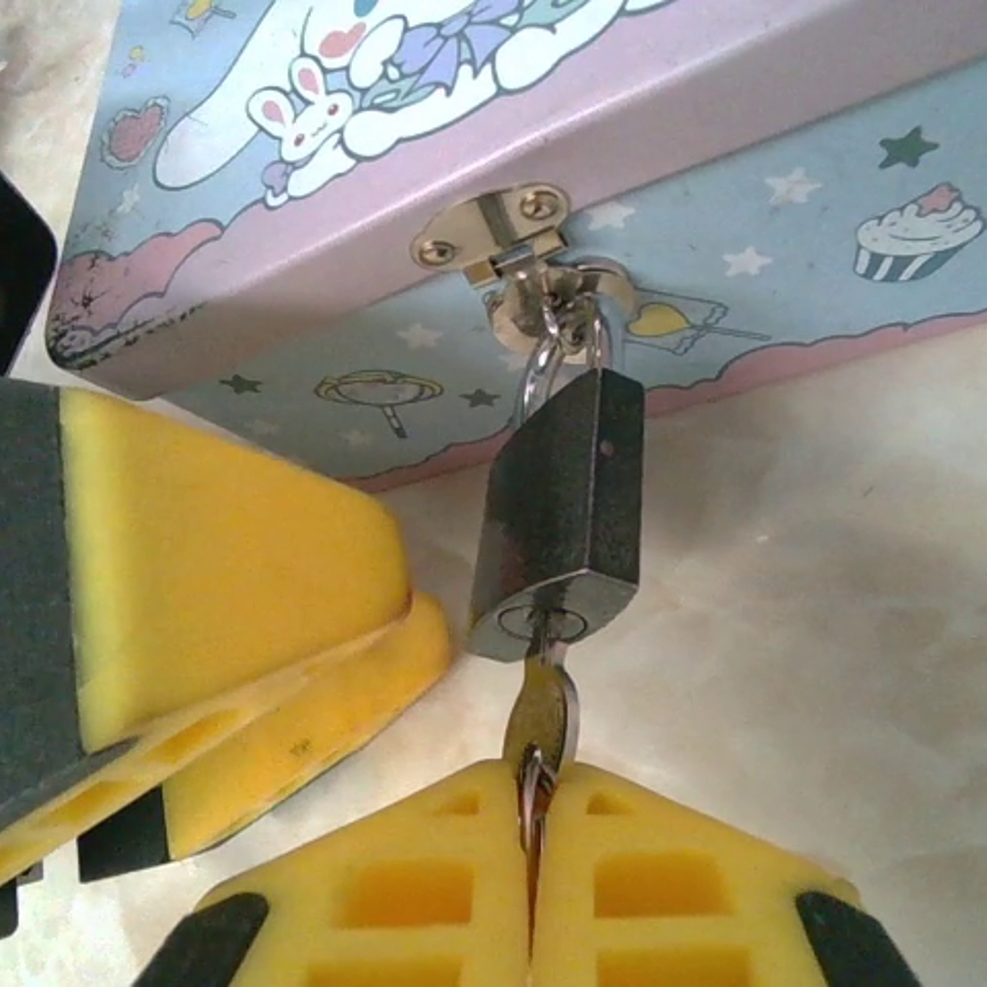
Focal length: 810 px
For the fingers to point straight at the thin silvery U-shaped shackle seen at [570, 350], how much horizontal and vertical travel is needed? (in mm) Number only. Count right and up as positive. (+7, +42)
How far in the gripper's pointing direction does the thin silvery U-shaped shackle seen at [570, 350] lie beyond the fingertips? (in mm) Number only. 45
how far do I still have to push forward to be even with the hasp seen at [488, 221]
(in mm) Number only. 38
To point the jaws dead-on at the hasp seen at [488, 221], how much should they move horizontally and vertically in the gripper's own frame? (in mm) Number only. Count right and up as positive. (-4, +60)
